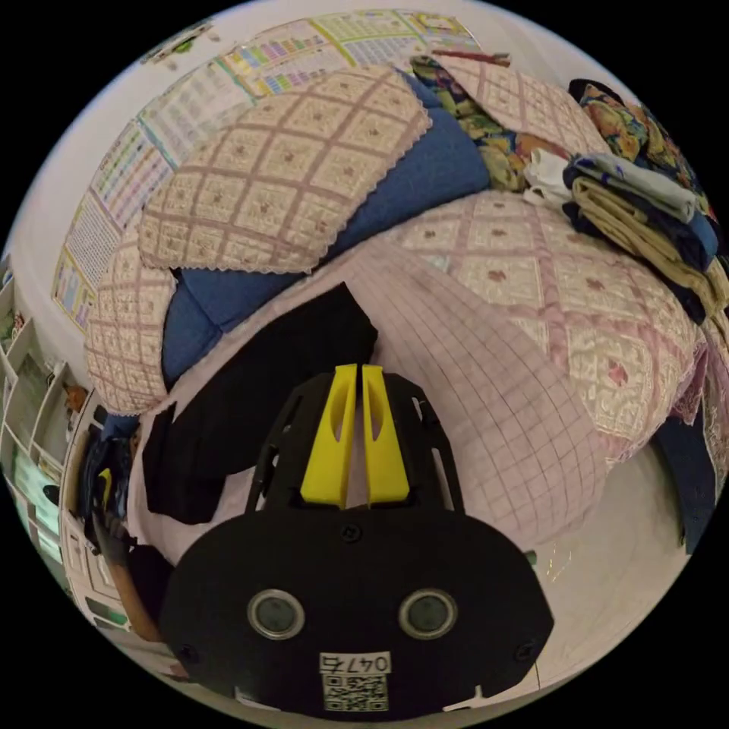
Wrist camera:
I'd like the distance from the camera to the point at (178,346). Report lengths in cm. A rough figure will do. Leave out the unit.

65

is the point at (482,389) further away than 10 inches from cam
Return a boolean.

False

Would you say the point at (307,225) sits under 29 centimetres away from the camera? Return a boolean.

False

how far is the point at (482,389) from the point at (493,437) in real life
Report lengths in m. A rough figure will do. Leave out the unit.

0.05

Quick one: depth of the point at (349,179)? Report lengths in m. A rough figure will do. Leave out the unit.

0.45

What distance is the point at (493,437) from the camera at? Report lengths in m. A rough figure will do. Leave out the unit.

0.19

